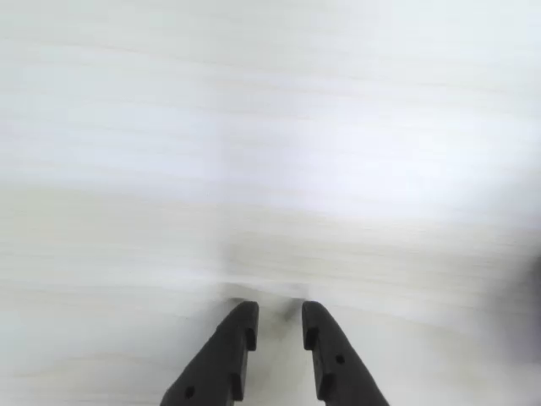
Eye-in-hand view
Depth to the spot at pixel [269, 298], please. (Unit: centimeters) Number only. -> 12.9
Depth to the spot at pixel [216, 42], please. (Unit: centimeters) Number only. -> 12.4
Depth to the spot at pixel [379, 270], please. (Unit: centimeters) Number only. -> 13.0
